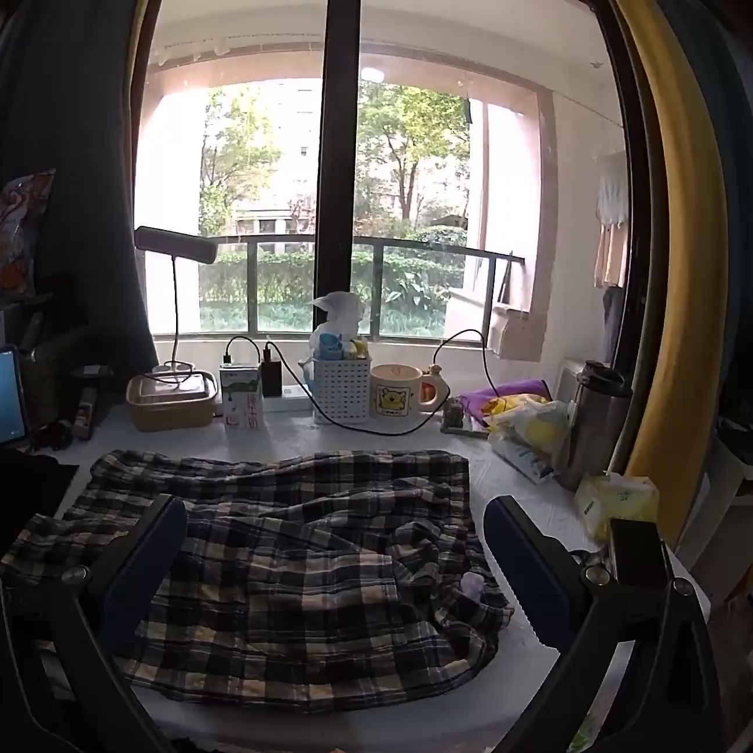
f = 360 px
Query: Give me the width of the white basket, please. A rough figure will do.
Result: ~10 cm
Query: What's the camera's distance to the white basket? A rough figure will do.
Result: ~59 cm
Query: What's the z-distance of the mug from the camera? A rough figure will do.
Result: ~59 cm
